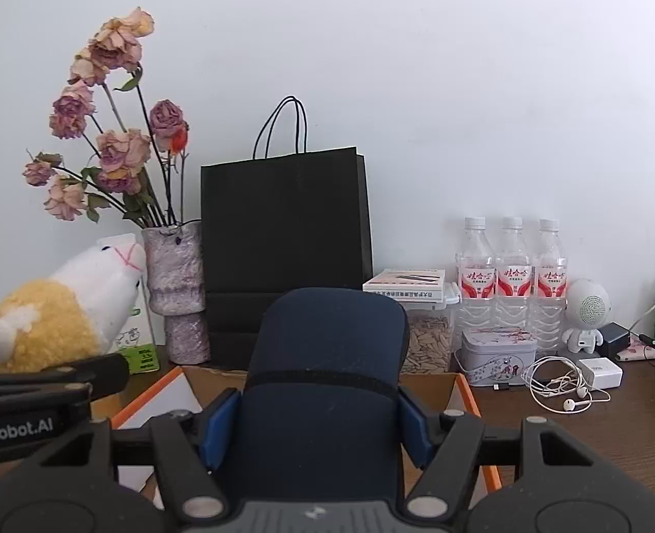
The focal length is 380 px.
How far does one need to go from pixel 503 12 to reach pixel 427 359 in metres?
0.61

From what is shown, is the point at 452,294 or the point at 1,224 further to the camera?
the point at 1,224

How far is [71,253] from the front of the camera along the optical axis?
0.78m

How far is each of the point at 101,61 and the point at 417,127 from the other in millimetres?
478

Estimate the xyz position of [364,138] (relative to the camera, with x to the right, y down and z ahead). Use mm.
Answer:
(61, -213, 606)

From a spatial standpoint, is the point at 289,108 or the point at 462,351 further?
the point at 289,108

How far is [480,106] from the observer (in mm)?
557

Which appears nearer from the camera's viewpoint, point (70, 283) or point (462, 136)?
point (70, 283)

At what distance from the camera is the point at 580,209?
0.54 meters

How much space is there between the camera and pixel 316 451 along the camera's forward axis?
10.8 cm

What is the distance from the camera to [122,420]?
0.31 meters

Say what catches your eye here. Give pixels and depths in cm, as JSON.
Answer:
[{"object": "dark navy soft case", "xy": [327, 345], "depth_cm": 13.8}, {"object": "wooden table", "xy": [624, 448], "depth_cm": 28.8}, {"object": "open cardboard box", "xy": [468, 397], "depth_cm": 32.4}, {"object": "charger", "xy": [601, 371], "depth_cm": 42.3}, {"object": "tin", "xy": [499, 353], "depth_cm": 47.8}, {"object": "seed container", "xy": [429, 345], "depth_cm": 51.3}]

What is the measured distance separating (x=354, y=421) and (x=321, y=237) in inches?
16.82

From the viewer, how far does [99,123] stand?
695mm

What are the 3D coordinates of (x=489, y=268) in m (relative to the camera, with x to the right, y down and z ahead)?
(0.250, -0.002, 0.555)

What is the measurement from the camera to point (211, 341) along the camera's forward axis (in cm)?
60.1

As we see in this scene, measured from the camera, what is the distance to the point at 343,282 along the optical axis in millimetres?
531

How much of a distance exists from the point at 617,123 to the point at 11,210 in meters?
1.47
